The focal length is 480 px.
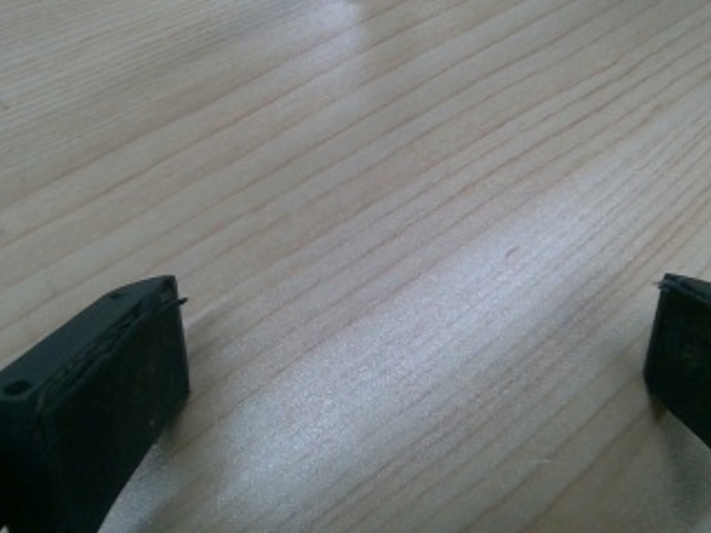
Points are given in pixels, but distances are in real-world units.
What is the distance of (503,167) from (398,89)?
0.037 metres

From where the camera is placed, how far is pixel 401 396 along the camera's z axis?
9.5 cm

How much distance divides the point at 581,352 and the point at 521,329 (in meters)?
0.013

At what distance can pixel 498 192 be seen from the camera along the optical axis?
0.381 ft

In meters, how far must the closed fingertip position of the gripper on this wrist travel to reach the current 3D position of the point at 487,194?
0.032

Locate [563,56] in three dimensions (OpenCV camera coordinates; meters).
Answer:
(0.060, -0.060, 0.137)

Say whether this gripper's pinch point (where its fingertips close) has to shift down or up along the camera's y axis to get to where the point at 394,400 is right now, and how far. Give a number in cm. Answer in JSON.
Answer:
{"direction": "down", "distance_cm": 1.9}

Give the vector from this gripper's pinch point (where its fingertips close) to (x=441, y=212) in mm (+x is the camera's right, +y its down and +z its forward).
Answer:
(9, -20, 1)

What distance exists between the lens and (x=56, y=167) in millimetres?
123

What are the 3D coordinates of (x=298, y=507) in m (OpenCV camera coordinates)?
(-0.010, 0.043, 0.087)

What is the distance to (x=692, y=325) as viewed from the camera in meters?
0.074

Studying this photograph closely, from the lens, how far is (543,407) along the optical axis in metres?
0.093

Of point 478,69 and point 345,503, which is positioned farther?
point 478,69

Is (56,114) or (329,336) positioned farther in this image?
(56,114)

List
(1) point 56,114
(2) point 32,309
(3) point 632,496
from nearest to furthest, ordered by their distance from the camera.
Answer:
(3) point 632,496, (2) point 32,309, (1) point 56,114

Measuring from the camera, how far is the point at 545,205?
114 millimetres

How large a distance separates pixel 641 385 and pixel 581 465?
0.021 meters

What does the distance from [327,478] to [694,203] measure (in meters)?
0.105

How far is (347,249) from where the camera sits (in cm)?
11.0

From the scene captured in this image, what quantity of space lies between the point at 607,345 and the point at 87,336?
0.309 feet

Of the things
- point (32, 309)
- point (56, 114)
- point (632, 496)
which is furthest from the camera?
point (56, 114)

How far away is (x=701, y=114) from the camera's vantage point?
126mm

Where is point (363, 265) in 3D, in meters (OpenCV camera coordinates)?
(0.002, 0.000, 0.108)

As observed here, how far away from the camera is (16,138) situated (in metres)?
0.128

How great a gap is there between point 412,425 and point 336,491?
18mm

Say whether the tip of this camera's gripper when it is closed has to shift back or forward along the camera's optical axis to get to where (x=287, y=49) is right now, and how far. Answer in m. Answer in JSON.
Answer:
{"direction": "forward", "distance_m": 0.027}
